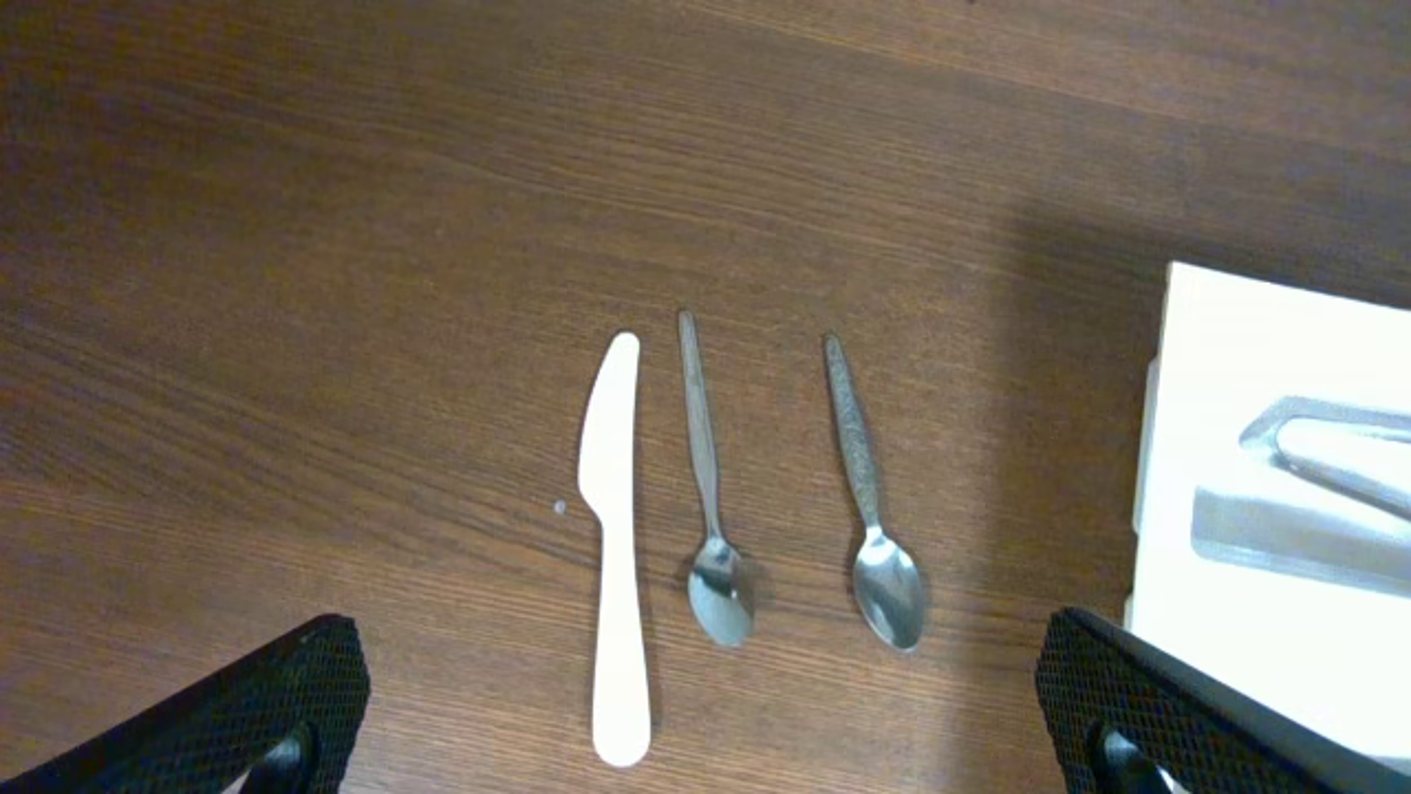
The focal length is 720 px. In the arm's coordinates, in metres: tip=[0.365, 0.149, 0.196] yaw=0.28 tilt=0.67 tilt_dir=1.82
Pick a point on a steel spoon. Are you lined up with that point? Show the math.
Steel spoon: pixel (889, 587)
Going straight down, the gripper lands at: (694, 585)
Offset right in the image ≈ 0.081 m
Offset up in the image ≈ -0.001 m
Image right, in the arm's axes = (cos(yaw), sin(yaw)) = (cos(0.28), sin(0.28)) = (0.961, 0.276)
Image up, in the arm's axes = (-sin(yaw), cos(yaw)) = (-0.276, 0.961)
Move = offset right × image right + offset up × image up = 0.081 × (0.961, 0.276) + (-0.001) × (-0.276, 0.961) = (0.078, 0.021) m
Target = tip + move = (0.365, 0.149) + (0.078, 0.021) = (0.443, 0.170) m
Length of the move = √(0.078² + 0.021²) = 0.081 m
Lined up (within 0.02 m)? 0.081 ≥ 0.02, so no
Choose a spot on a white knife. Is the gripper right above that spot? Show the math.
White knife: pixel (605, 451)
Going straight down, the gripper lands at: (694, 585)
Offset right in the image ≈ -0.038 m
Offset up in the image ≈ 0.055 m
Image right, in the arm's axes = (cos(yaw), sin(yaw)) = (cos(0.28), sin(0.28)) = (0.961, 0.276)
Image up, in the arm's axes = (-sin(yaw), cos(yaw)) = (-0.276, 0.961)
Move = offset right × image right + offset up × image up = -0.038 × (0.961, 0.276) + 0.055 × (-0.276, 0.961) = (-0.052, 0.042) m
Target = tip + move = (0.365, 0.149) + (-0.052, 0.042) = (0.313, 0.191) m
Length of the move = √((-0.052)² + 0.042²) = 0.067 m
Lined up (within 0.02 m)? 0.067 ≥ 0.02, so no
